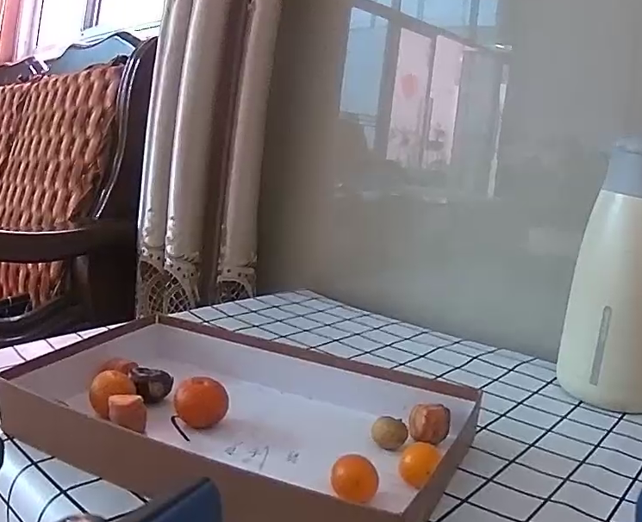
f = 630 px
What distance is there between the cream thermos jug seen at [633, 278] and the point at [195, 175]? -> approx. 63.7 cm
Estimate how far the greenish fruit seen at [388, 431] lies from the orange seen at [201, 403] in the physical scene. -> approx. 14.4 cm
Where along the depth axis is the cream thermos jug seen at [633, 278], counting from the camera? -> approx. 55.6 cm
